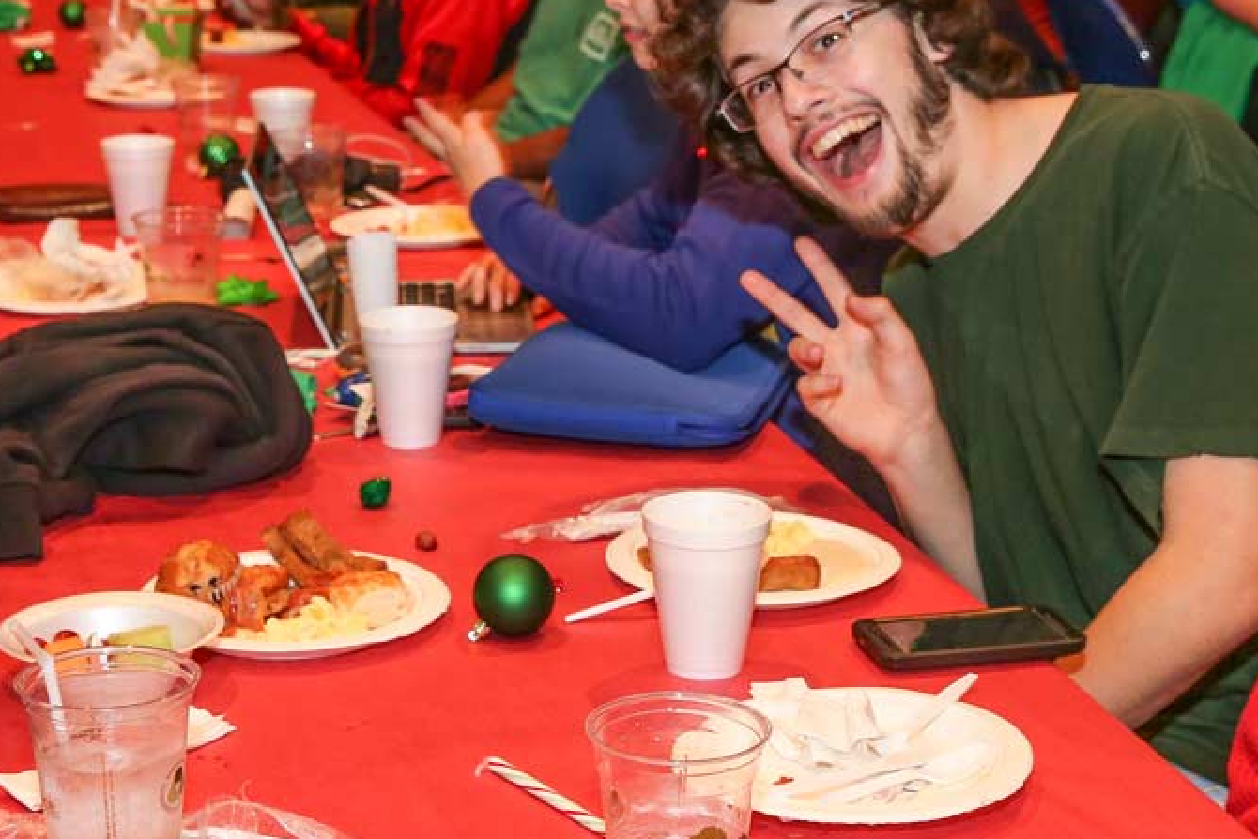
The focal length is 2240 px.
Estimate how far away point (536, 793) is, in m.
1.471
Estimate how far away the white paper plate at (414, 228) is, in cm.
331.8
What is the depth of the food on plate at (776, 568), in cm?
183.0
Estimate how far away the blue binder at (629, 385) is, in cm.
229.9
